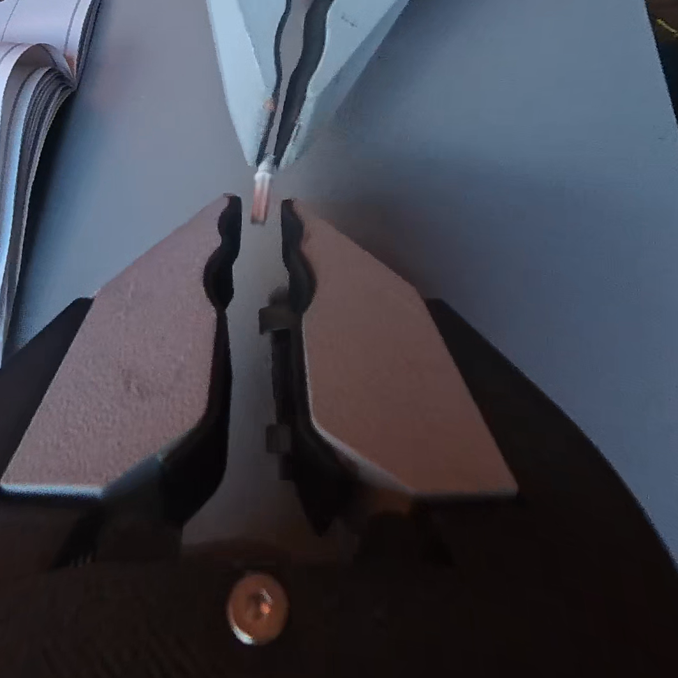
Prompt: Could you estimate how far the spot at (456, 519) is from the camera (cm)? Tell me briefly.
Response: Roughly 6.9 centimeters.

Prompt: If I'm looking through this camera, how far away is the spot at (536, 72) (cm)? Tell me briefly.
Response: Roughly 19.0 centimeters.

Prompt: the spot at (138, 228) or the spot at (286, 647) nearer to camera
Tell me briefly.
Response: The spot at (286, 647).

